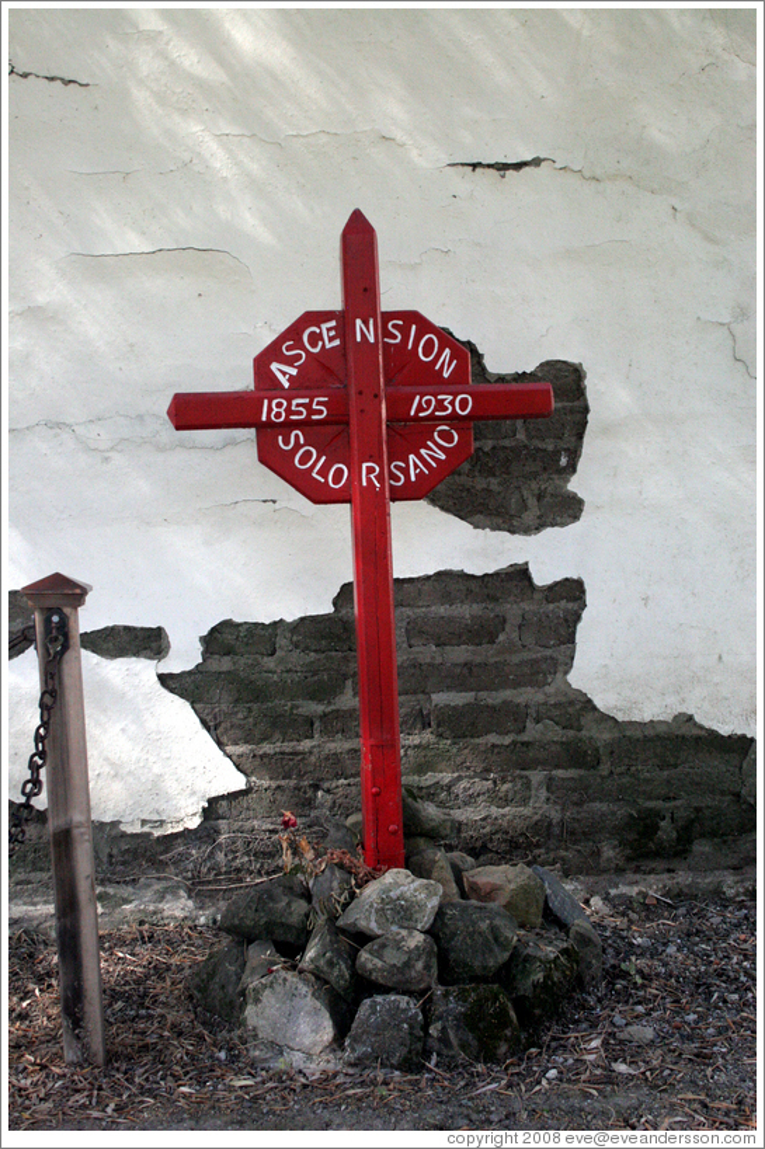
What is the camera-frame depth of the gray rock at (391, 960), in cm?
231.4
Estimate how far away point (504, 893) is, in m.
2.66
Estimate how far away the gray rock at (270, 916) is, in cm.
249.8
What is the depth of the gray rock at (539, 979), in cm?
241.8
